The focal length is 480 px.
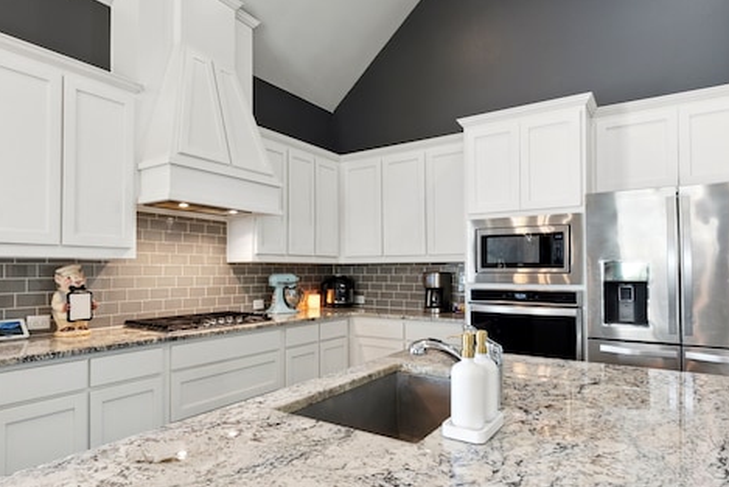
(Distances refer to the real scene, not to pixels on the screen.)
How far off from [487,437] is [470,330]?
23 centimetres

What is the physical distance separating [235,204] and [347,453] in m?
2.37

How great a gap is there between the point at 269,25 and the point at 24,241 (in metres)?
2.61

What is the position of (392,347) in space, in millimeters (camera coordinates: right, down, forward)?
(211, 844, 3862)

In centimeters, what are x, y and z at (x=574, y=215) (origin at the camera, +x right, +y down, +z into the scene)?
(131, -17, 322)

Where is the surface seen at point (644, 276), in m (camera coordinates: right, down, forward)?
(1.57, 0.19, 2.90)

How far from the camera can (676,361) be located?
9.13 ft

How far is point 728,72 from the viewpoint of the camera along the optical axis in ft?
11.5

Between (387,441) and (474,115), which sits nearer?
(387,441)

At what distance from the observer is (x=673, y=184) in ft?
10.9

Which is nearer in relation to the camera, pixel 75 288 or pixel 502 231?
pixel 75 288

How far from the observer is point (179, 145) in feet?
8.78

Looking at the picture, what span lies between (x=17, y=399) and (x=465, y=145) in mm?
3127

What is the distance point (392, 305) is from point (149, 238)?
2.31m

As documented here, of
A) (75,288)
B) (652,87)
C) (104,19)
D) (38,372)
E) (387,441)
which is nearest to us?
(387,441)

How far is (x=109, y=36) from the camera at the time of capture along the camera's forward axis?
2956 mm

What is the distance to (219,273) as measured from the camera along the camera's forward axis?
11.9 feet

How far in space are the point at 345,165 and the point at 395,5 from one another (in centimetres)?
152

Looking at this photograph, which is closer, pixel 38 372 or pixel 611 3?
pixel 38 372

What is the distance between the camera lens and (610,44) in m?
3.90

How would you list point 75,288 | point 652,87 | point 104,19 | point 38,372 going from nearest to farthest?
point 38,372, point 75,288, point 104,19, point 652,87

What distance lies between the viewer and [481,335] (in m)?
1.14

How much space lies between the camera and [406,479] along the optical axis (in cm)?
84
